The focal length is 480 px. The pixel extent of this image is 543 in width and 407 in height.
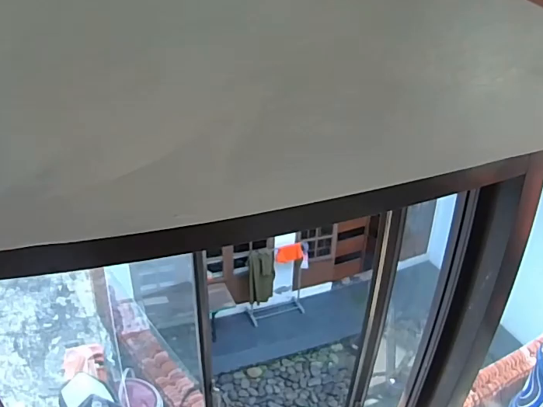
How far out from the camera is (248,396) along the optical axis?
7.021 metres

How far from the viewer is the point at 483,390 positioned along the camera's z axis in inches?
110.42

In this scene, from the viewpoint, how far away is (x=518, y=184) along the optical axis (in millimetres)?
482

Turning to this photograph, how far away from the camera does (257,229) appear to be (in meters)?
0.372

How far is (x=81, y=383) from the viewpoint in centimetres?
239.7

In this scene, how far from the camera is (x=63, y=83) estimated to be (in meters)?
0.222

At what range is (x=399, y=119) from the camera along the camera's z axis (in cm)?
31.1

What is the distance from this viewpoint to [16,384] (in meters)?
2.818
